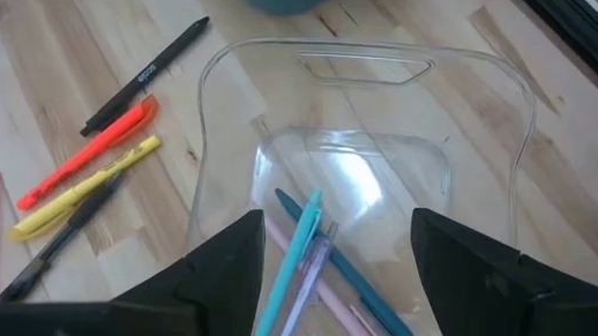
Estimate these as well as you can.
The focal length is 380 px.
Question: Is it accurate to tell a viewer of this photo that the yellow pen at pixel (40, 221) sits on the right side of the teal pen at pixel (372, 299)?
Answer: No

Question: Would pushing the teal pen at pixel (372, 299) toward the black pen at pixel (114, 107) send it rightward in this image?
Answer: No

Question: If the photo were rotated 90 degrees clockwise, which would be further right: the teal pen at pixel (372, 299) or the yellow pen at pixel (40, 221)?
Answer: The yellow pen

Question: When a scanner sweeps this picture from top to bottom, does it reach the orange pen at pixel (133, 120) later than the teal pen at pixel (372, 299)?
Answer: No

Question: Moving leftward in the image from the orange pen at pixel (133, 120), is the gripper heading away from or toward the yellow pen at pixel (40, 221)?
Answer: Toward

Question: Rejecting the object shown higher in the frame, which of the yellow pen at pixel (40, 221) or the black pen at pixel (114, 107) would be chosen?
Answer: The yellow pen

